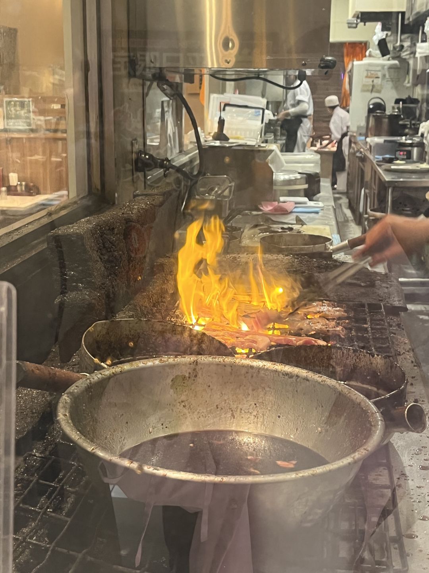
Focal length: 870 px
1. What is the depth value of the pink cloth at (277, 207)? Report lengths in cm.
350
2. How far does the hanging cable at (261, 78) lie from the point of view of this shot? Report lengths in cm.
340
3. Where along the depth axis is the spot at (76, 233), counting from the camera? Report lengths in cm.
298
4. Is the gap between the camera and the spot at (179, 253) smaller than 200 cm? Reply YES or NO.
NO.
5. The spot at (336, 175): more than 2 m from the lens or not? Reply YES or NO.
YES.
